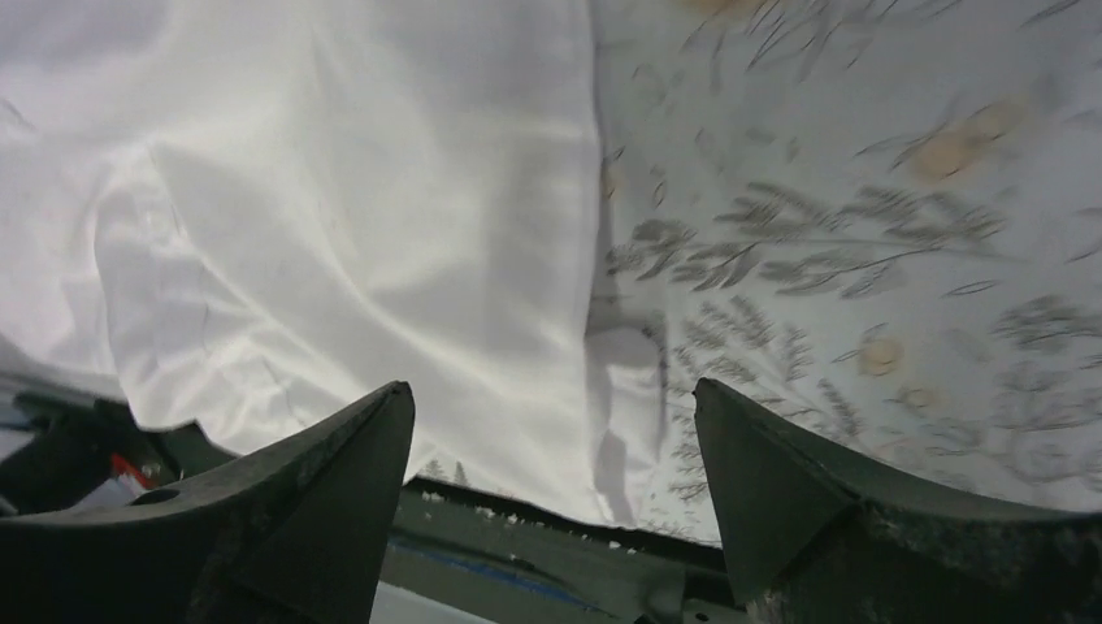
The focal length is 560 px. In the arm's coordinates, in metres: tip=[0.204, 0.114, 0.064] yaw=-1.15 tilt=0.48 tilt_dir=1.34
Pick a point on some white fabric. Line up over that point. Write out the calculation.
White fabric: pixel (300, 169)
Where the gripper would land: (617, 287)
Gap right in the image ≈ -0.117 m
Gap up in the image ≈ 0.032 m
Image right, in the arm's axes = (cos(yaw), sin(yaw)) = (cos(-1.15), sin(-1.15)) = (0.408, -0.913)
Image up, in the arm's axes = (-sin(yaw), cos(yaw)) = (0.913, 0.408)
Move = gap right · image right + gap up · image up = -0.117 · (0.408, -0.913) + 0.032 · (0.913, 0.408) = (-0.019, 0.120) m
Goal = tip + move = (0.204, 0.114) + (-0.019, 0.120) = (0.185, 0.234) m
Length of the move = √((-0.019)² + 0.120²) = 0.121 m
Lined up before moving (within 0.02 m)? 0.121 ≥ 0.02, so no
